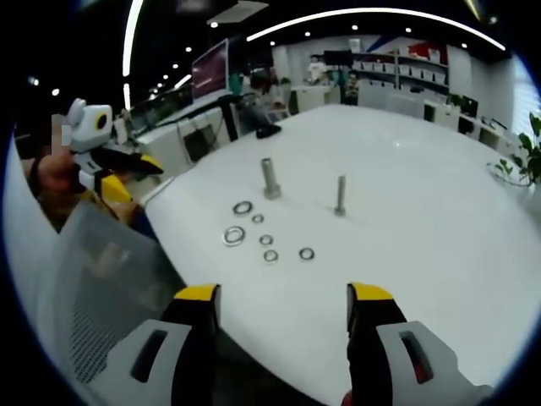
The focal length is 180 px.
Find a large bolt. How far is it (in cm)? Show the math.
Position in the image: (273, 192)
Endpoints: (269, 158), (273, 199)
Apparent span = √((273 − 269)² + (199 − 158)²) = 41 px
Real span ≈ 6.9 cm
Distance from the camera = focal length × real span ÷ apparent span = 180 × 6.9 ÷ 41 = 30.3 cm
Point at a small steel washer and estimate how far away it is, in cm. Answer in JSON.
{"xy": [230, 240], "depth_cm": 24.8}
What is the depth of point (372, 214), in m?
0.239
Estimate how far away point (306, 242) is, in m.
0.225
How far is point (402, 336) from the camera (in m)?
0.045
